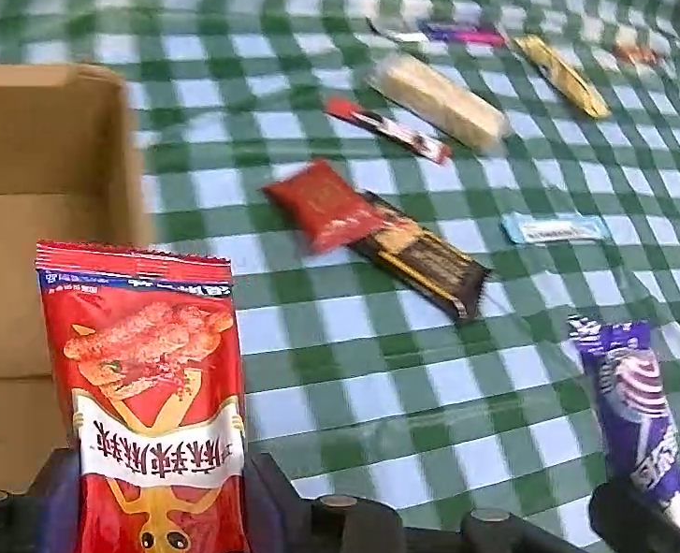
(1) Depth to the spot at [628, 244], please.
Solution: approx. 0.576 m
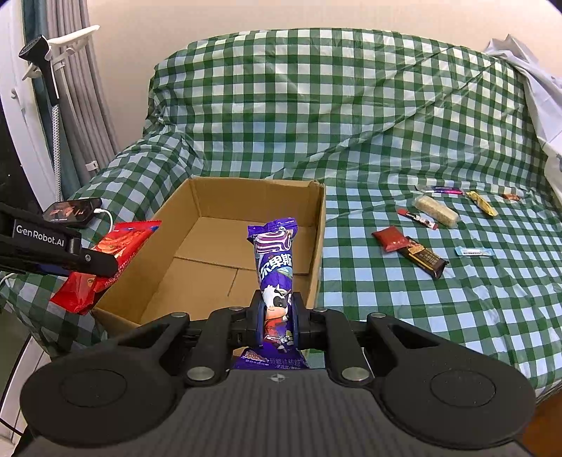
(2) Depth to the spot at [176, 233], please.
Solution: approx. 0.487 m
